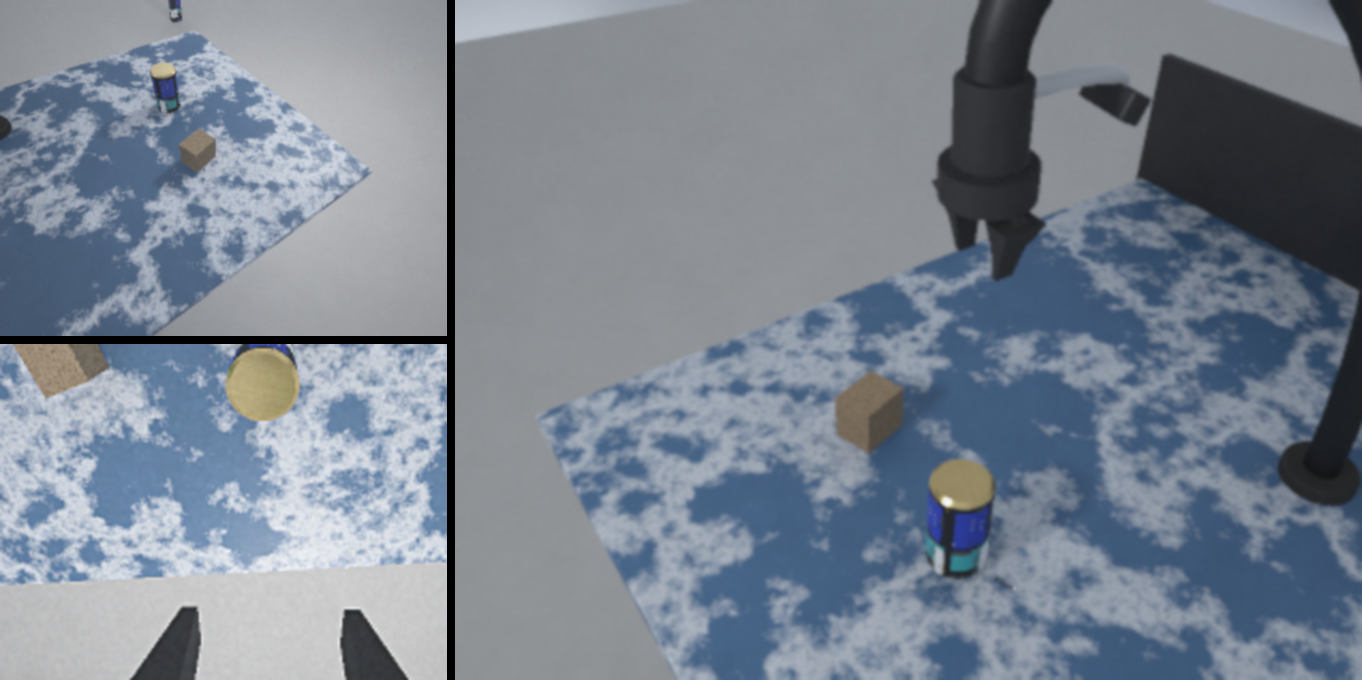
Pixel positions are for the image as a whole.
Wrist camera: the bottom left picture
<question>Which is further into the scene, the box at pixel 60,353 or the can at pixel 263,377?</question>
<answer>the box</answer>
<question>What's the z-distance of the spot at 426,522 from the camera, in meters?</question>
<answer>0.556 meters</answer>
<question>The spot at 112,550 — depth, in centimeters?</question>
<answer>63.2 centimeters</answer>
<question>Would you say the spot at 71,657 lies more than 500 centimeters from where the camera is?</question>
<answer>no</answer>
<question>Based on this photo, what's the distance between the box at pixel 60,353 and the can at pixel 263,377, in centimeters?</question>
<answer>21.3 centimeters</answer>
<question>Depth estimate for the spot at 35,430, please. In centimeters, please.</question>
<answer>54.3 centimeters</answer>
